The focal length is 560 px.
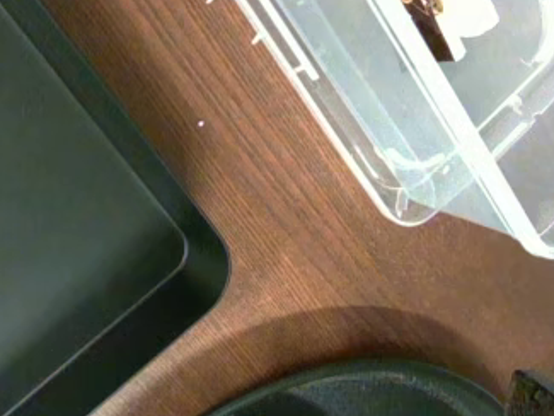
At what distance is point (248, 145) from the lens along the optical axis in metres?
0.29

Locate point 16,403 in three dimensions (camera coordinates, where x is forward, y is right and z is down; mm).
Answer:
(261, -127, 95)

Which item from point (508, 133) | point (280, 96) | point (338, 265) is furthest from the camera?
point (508, 133)

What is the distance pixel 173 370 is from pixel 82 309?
0.199 ft

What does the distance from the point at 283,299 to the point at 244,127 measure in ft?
0.33

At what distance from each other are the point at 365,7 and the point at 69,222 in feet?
0.54

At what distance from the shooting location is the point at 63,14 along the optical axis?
0.806 feet

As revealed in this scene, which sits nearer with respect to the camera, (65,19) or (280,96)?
(65,19)

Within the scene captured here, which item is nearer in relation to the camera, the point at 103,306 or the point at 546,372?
the point at 103,306

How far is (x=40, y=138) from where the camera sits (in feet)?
0.81

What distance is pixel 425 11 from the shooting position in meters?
0.27

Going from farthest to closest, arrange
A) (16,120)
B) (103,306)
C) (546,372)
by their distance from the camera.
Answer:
(546,372) → (103,306) → (16,120)

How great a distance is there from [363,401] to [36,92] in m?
0.26

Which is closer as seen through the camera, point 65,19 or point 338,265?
point 65,19

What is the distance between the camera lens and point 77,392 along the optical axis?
0.839 ft

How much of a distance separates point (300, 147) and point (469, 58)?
12.0cm

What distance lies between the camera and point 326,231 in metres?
0.32

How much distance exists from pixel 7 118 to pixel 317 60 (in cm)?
15.6

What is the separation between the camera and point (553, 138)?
1.031 ft

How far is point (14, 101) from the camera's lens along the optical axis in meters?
0.24

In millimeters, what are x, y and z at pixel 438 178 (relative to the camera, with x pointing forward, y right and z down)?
(285, 81, -15)

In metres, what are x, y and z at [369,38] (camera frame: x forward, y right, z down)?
(0.246, 0.040, -0.075)

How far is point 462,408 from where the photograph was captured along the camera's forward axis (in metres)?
0.38
